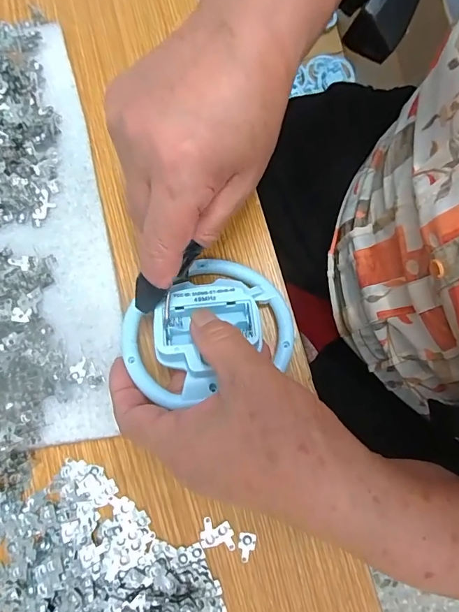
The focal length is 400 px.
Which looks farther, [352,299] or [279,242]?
[279,242]

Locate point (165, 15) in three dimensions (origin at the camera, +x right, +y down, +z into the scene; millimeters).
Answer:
(-50, -233, 355)

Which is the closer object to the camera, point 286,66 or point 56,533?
point 286,66

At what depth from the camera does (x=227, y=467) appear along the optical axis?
17.2 cm

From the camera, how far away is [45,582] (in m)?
0.23

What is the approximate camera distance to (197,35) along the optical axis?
0.674 ft

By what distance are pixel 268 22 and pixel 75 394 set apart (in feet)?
0.74

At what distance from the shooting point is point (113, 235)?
0.29 m

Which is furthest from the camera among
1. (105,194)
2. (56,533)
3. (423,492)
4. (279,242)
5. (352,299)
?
(279,242)

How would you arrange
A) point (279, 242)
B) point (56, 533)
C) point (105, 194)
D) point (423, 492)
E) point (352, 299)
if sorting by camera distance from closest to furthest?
point (423, 492), point (56, 533), point (105, 194), point (352, 299), point (279, 242)

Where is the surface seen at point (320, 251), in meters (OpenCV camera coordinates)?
(0.100, -0.056, 0.439)

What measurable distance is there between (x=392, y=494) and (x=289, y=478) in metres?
0.04

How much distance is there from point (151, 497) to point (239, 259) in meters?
0.16

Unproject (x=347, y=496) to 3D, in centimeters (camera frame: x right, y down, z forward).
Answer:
(4.8, 7.8, 15.5)

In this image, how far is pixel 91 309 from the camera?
0.879 ft

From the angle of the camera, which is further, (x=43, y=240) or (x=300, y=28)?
(x=43, y=240)

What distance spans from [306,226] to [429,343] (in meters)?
0.20

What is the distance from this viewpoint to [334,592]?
222mm

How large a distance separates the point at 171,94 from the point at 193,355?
127 millimetres

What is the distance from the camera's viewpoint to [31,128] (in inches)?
11.80

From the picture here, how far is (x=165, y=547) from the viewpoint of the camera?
232mm

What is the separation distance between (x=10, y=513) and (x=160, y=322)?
14.9cm

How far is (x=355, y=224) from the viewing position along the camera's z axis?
1.129 feet
